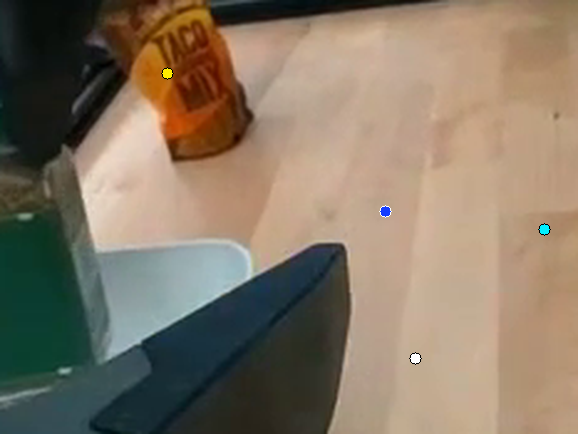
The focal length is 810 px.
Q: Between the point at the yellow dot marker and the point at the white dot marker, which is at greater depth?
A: The point at the yellow dot marker.
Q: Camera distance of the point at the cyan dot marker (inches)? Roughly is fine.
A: ~16 in.
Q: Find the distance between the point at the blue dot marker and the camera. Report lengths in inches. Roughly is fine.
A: ~18 in.
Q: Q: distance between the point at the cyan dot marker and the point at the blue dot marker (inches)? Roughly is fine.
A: ~4 in.
